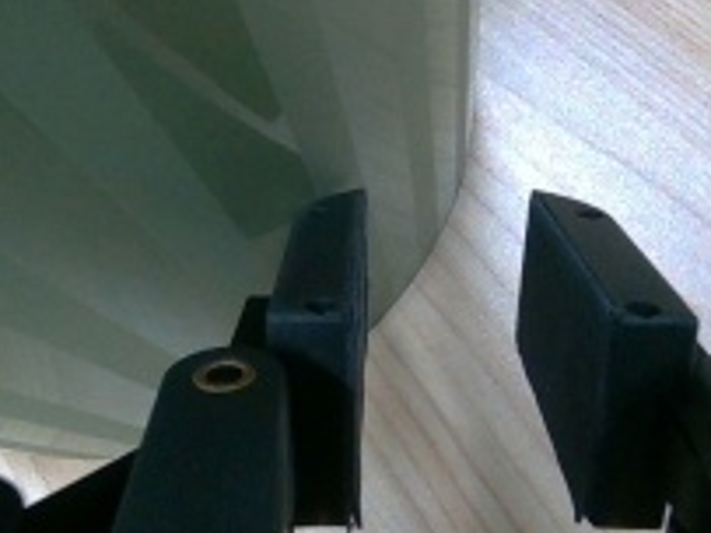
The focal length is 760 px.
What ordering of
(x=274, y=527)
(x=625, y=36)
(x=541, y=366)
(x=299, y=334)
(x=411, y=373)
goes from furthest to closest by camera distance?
(x=625, y=36) > (x=411, y=373) > (x=541, y=366) > (x=299, y=334) > (x=274, y=527)

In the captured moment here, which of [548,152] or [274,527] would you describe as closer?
[274,527]

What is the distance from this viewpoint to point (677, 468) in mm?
74

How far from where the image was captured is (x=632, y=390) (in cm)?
7.5

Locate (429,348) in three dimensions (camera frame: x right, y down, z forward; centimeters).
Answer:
(1.5, 1.6, 15.3)

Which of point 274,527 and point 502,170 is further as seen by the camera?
point 502,170

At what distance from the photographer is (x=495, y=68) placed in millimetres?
177

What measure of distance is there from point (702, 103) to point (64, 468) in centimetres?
15.5

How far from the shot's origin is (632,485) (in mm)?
79

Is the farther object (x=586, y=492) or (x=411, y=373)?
(x=411, y=373)

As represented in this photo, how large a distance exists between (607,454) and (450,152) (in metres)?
0.075

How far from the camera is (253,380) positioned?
0.230 feet

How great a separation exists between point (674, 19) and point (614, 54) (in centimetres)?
1.7

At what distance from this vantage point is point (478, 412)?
147mm

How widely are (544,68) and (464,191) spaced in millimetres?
37

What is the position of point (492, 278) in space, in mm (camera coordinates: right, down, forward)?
(28, 2, 157)

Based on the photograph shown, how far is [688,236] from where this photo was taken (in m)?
0.152

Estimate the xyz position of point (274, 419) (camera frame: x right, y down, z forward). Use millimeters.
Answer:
(-7, 13, 65)

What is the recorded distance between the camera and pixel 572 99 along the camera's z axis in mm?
170

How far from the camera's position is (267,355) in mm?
73

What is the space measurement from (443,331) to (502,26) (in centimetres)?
7.9

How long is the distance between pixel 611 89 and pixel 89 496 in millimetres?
143

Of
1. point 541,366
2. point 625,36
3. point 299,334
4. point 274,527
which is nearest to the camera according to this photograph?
point 274,527
